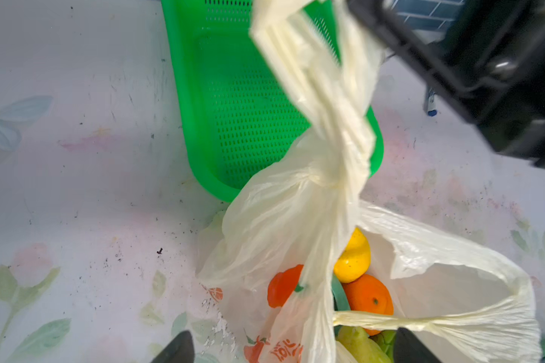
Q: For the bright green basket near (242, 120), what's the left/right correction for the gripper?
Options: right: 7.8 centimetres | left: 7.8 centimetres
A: left: 7.8 centimetres
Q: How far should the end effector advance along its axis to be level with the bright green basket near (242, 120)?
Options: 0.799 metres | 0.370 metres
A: 0.370 metres
